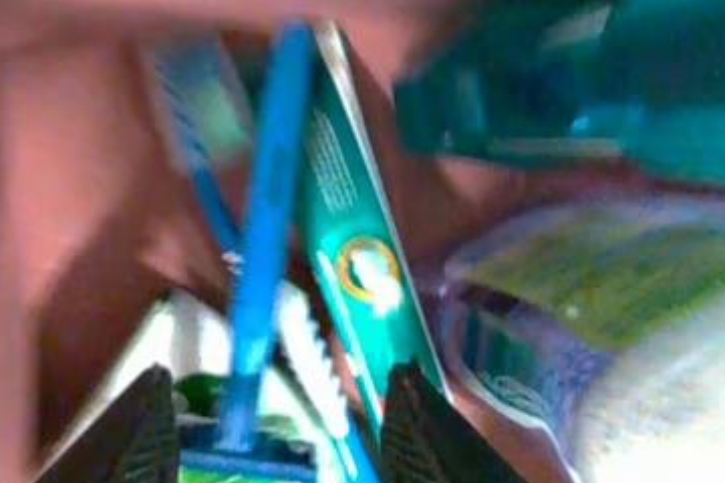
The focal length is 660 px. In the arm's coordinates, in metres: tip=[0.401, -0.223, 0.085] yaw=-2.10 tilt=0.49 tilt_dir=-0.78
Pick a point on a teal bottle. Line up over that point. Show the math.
Teal bottle: pixel (687, 45)
Spot straight below the gripper: (248, 316)
Offset right in the picture ~ 0.052 m
Offset up in the picture ~ 0.051 m
Picture right, in the arm's axes = (cos(yaw), sin(yaw)) = (cos(-2.10), sin(-2.10)) = (-0.505, -0.863)
Picture up, in the arm's axes = (-sin(yaw), cos(yaw)) = (0.863, -0.505)
Move = offset right * picture right + offset up * picture up = 0.052 * (-0.505, -0.863) + 0.051 * (0.863, -0.505) = (0.018, -0.071) m
Target = tip + move = (0.401, -0.223) + (0.018, -0.071) = (0.419, -0.294) m
Distance to move = sqrt(0.018**2 + (-0.071)**2) = 0.073 m
Lined up to begin with (within 0.02 m)? 0.073 >= 0.02, so no
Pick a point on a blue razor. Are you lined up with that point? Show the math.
Blue razor: pixel (266, 208)
Spot straight below the gripper: (248, 316)
Offset right in the picture ~ 0.005 m
Offset up in the picture ~ 0.026 m
Picture right, in the arm's axes = (cos(yaw), sin(yaw)) = (cos(-2.10), sin(-2.10)) = (-0.505, -0.863)
Picture up, in the arm's axes = (-sin(yaw), cos(yaw)) = (0.863, -0.505)
Move = offset right * picture right + offset up * picture up = 0.005 * (-0.505, -0.863) + 0.026 * (0.863, -0.505) = (0.020, -0.017) m
Target = tip + move = (0.401, -0.223) + (0.020, -0.017) = (0.421, -0.240) m
Distance to move = sqrt(0.020**2 + (-0.017)**2) = 0.026 m
Lined up (within 0.02 m)? 0.026 >= 0.02, so no
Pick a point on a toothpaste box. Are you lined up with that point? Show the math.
Toothpaste box: pixel (357, 258)
Spot straight below the gripper: (248, 316)
Offset right in the picture ~ 0.028 m
Offset up in the picture ~ 0.013 m
Picture right, in the arm's axes = (cos(yaw), sin(yaw)) = (cos(-2.10), sin(-2.10)) = (-0.505, -0.863)
Picture up, in the arm's axes = (-sin(yaw), cos(yaw)) = (0.863, -0.505)
Move = offset right * picture right + offset up * picture up = 0.028 * (-0.505, -0.863) + 0.013 * (0.863, -0.505) = (-0.003, -0.031) m
Target = tip + move = (0.401, -0.223) + (-0.003, -0.031) = (0.398, -0.254) m
Distance to move = sqrt((-0.003)**2 + (-0.031)**2) = 0.031 m
Lined up (within 0.02 m)? 0.031 >= 0.02, so no
